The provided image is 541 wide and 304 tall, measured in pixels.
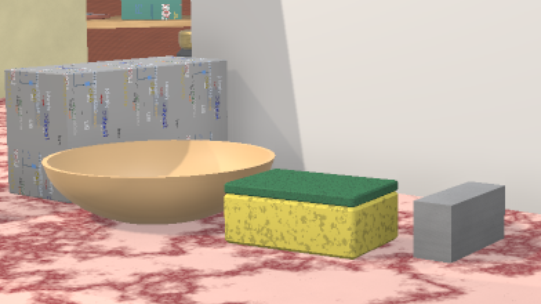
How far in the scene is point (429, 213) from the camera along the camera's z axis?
0.58m

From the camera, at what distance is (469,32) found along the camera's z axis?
0.71m

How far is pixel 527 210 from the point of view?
2.296ft

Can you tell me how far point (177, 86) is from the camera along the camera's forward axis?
32.39 inches

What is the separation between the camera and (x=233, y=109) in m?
0.87

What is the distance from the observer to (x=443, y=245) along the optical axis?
1.906ft

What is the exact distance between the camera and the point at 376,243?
611mm

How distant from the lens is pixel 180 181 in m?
0.64

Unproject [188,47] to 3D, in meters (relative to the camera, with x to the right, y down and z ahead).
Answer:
(-0.070, -0.089, 0.935)

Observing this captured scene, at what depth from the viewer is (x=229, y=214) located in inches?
24.82
